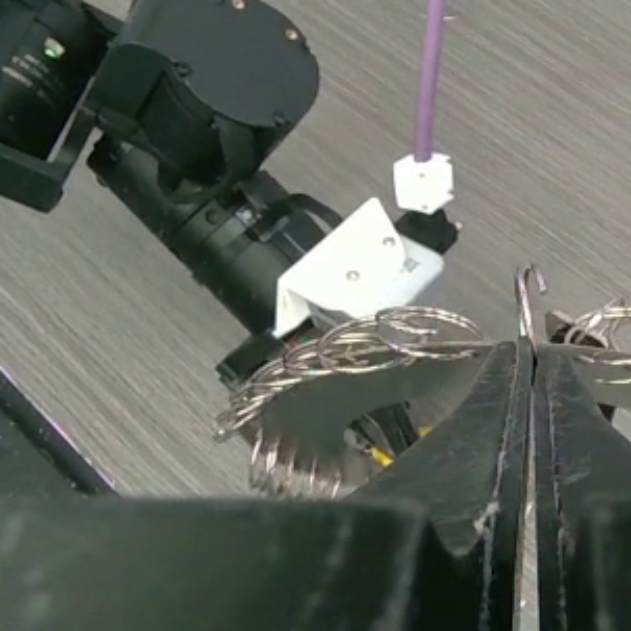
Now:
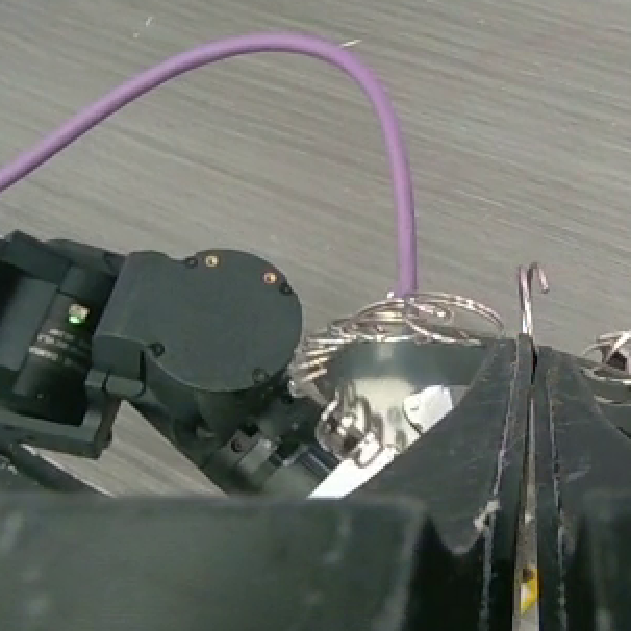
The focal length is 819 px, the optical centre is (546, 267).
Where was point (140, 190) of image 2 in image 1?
hidden
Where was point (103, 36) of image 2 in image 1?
out of view
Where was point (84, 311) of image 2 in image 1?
moved
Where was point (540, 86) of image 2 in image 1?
[628, 124]
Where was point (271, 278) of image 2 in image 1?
moved
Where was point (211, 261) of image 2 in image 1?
moved
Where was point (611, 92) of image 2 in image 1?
out of view
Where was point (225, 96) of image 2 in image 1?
hidden
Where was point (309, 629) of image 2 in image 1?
on the gripper
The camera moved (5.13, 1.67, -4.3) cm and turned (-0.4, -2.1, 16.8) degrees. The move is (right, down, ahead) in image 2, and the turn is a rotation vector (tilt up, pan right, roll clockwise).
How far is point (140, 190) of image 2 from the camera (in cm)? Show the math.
Same point in image 1: hidden, so can't triangulate
Depth by eye ~ 60.5 cm
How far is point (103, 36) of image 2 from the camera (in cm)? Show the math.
Same point in image 1: out of view, so can't triangulate
Depth by eye ~ 69.3 cm
